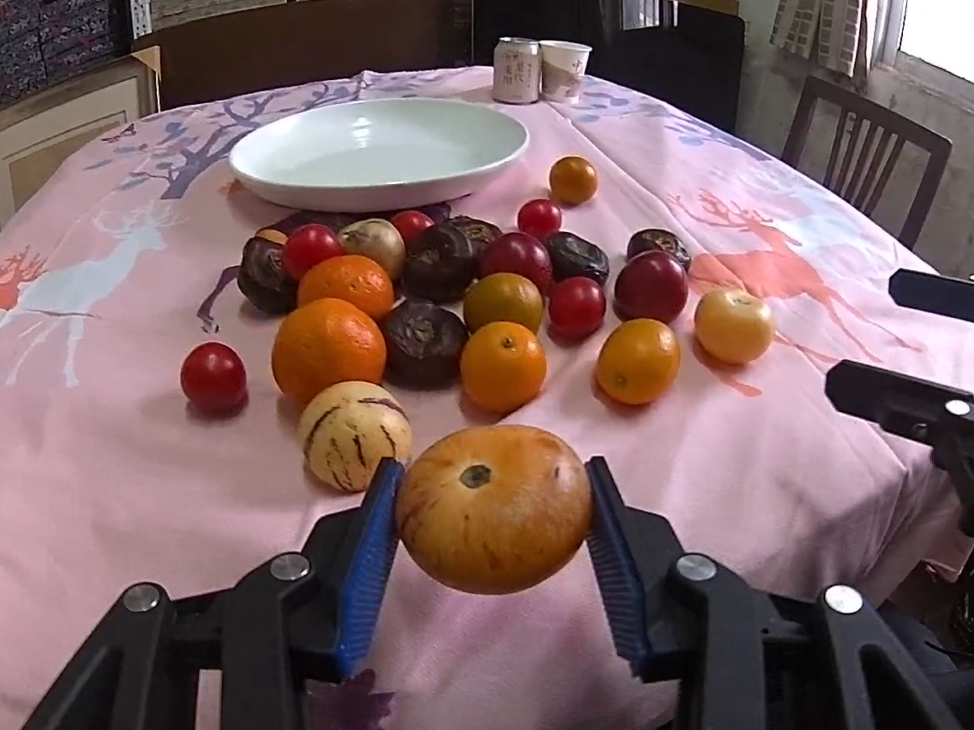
Sliding a ruler held flat across the picture from its bottom edge upward, which of the paper cup or the orange tomato at (638, 363) does the ruler reach first? -> The orange tomato.
Using the usual image convention with the origin at the top-left corner, which has a greater row index: the paper cup or the orange tomato at (638, 363)? -> The orange tomato.
If the only one of the paper cup and the orange tomato at (638, 363) left unmoved is the one nearest the lens, is the orange tomato at (638, 363) left unmoved? -> Yes.
